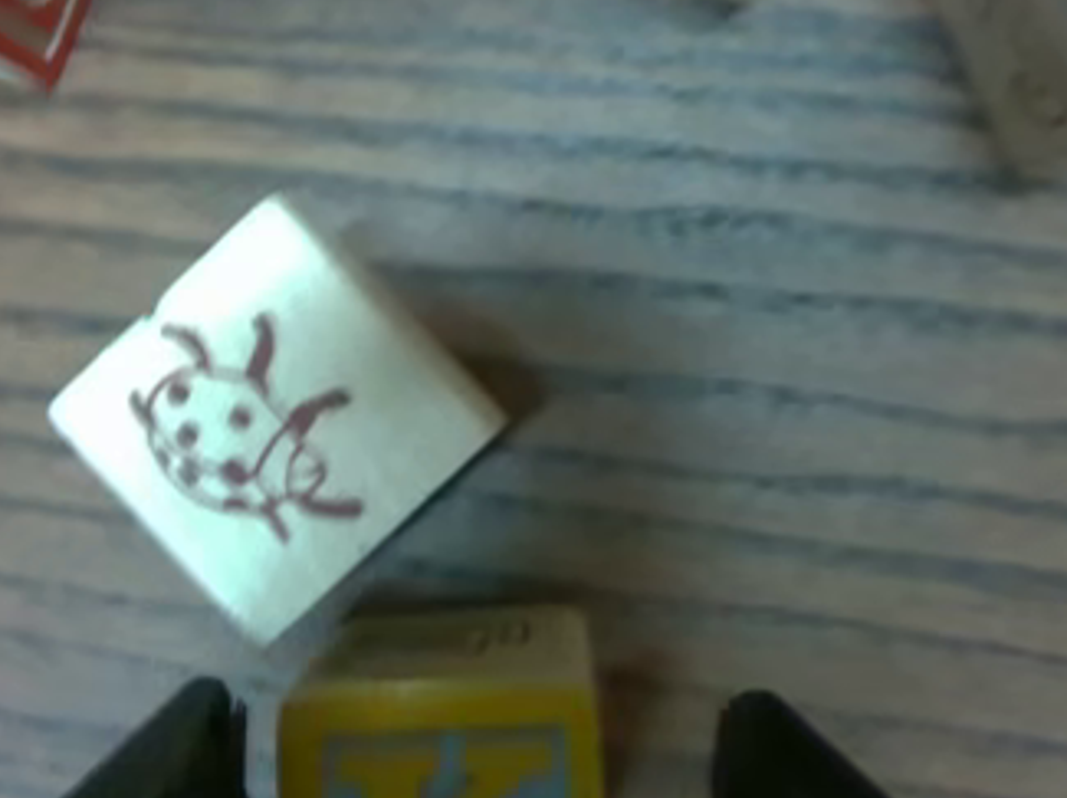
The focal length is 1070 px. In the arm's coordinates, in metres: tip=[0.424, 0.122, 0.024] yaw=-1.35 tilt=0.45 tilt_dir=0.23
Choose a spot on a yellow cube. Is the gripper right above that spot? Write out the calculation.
Yellow cube: at (441, 776)
Where the gripper would land: (507, 741)
Offset right in the image ~ -0.006 m
Offset up in the image ~ -0.002 m
Image right, in the arm's axes = (cos(yaw), sin(yaw)) = (cos(-1.35), sin(-1.35)) = (0.219, -0.976)
Image up, in the arm's axes = (-sin(yaw), cos(yaw)) = (0.976, 0.219)
Move = offset right * image right + offset up * image up = -0.006 * (0.219, -0.976) + (-0.002) * (0.976, 0.219) = (-0.003, 0.005) m
Target = tip + move = (0.424, 0.122) + (-0.003, 0.005) = (0.421, 0.127) m
Distance to move = sqrt((-0.003)**2 + 0.005**2) = 0.006 m
Lined up (within 0.02 m)? 0.006 < 0.02, so yes
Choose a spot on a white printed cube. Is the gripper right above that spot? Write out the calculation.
White printed cube: at (274, 418)
Where the gripper would land: (507, 741)
Offset right in the image ~ -0.021 m
Offset up in the image ~ 0.029 m
Image right, in the arm's axes = (cos(yaw), sin(yaw)) = (cos(-1.35), sin(-1.35)) = (0.219, -0.976)
Image up, in the arm's axes = (-sin(yaw), cos(yaw)) = (0.976, 0.219)
Move = offset right * image right + offset up * image up = -0.021 * (0.219, -0.976) + 0.029 * (0.976, 0.219) = (0.024, 0.027) m
Target = tip + move = (0.424, 0.122) + (0.024, 0.027) = (0.448, 0.149) m
Distance to move = sqrt(0.024**2 + 0.027**2) = 0.036 m
Lined up (within 0.02 m)? 0.036 >= 0.02, so no
